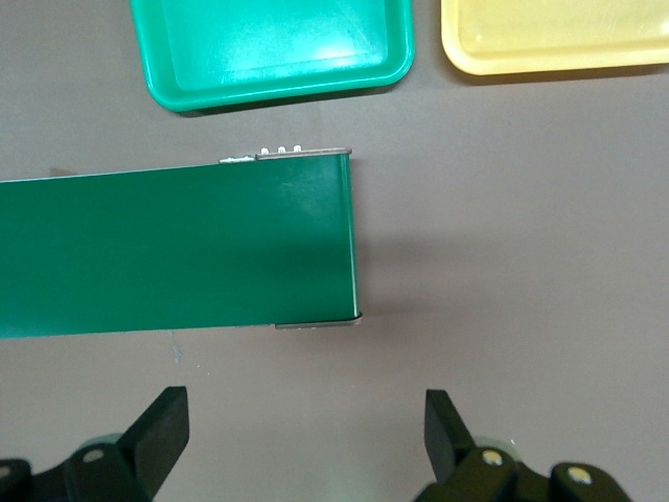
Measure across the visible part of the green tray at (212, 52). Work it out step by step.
Actual size ≈ 25.3 cm
Opposite edges: (140, 55), (413, 55)
Size in pixels = 413 − 140 = 273 px
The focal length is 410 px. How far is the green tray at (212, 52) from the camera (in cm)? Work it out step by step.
Distance from the camera = focal length × actual size ÷ size in pixels = 410 × 25.3 ÷ 273 = 38.0 cm
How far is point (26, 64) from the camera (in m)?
0.403
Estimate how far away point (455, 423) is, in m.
0.122
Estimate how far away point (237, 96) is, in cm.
38.0
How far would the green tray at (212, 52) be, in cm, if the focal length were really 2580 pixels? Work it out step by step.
Distance from the camera = focal length × actual size ÷ size in pixels = 2580 × 25.3 ÷ 273 = 239.1 cm
